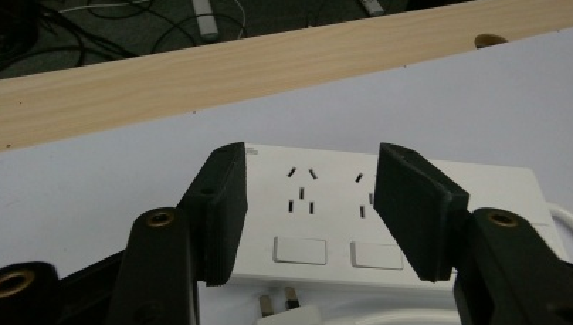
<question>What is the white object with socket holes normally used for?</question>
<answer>It is normally used to supply mains electricity to several devices.</answer>
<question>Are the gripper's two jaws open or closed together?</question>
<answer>The gripper's jaws are open, with a gap between them.</answer>
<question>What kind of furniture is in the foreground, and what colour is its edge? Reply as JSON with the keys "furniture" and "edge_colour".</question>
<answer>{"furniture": "table", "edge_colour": "light wood"}</answer>
<question>please estimate depth for the plug at (288, 317)</question>
<answer>15.0 cm</answer>
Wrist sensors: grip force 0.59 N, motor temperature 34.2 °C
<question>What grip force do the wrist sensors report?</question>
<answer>0.59 N</answer>
